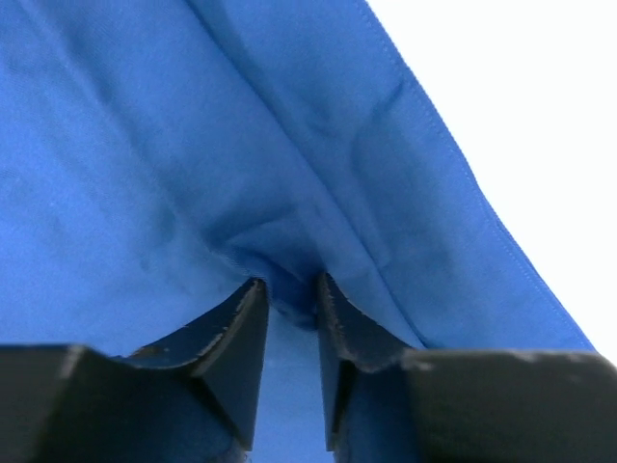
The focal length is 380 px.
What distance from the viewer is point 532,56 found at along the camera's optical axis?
0.397ft

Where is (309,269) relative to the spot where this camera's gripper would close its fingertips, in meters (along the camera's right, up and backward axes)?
(0.006, 0.004, 0.001)

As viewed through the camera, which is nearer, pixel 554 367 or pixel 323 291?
pixel 554 367

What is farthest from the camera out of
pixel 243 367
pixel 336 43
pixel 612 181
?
pixel 612 181

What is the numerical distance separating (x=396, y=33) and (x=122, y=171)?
0.333 ft

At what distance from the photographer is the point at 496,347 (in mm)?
164

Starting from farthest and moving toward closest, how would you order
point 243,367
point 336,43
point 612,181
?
point 612,181 > point 336,43 > point 243,367

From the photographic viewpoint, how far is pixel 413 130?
12.6cm

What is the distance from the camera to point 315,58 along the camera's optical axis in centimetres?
11.7

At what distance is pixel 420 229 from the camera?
0.14 m

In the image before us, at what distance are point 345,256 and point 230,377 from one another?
78 millimetres

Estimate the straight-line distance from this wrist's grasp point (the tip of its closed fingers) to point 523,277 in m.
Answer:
0.09

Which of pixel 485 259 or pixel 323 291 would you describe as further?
pixel 485 259

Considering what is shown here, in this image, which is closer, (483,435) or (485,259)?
(483,435)

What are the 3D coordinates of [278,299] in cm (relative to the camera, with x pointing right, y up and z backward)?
(-1.1, -2.5, -15.2)

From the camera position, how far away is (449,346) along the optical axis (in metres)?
0.16

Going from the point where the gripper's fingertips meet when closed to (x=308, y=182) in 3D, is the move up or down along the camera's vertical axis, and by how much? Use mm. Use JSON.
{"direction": "up", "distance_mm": 36}

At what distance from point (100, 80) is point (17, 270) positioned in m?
0.08

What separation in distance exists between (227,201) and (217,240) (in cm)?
1.6

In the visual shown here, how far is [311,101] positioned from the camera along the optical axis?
0.12 meters

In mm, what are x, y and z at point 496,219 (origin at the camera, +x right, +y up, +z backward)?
(71, 6, -141)

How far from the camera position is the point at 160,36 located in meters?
0.11

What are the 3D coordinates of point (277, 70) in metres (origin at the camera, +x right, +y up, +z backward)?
(-0.009, 0.052, -0.119)

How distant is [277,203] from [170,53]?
0.191 ft

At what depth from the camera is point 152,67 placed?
0.12 m

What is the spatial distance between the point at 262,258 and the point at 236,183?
1.21 inches

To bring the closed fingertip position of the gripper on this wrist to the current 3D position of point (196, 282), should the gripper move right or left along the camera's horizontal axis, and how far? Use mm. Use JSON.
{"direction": "left", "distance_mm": 38}
